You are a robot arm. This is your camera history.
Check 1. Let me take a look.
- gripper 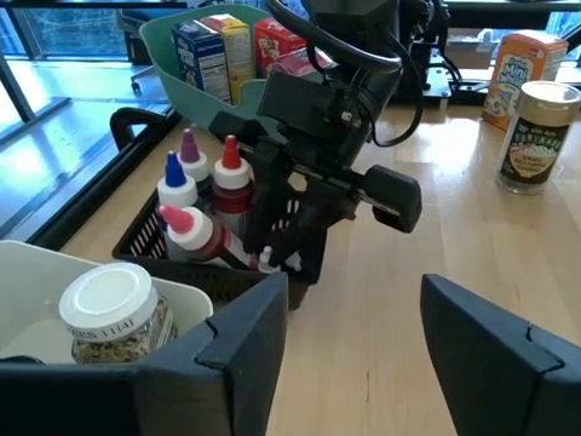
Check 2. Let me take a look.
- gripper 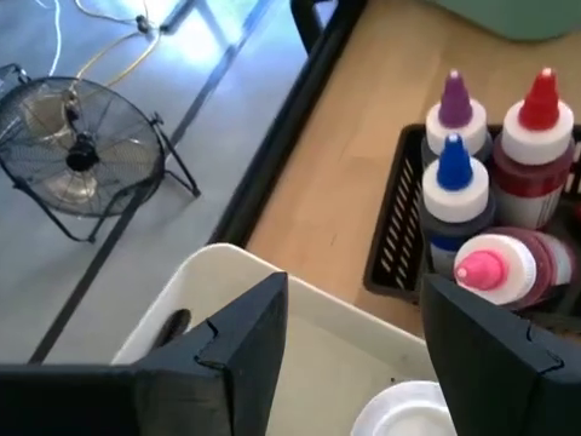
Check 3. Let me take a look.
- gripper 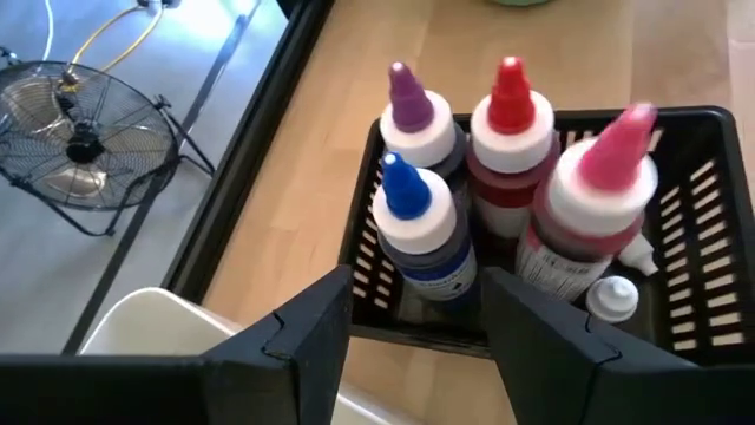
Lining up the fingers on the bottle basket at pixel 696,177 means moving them 12.4 centimetres right and 1.6 centimetres up.
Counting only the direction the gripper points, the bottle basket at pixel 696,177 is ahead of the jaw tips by 6.1 centimetres.
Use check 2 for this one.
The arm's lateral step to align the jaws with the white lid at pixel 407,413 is 1.6 centimetres right.
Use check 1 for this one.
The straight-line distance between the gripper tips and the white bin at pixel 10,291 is 30.6 centimetres.
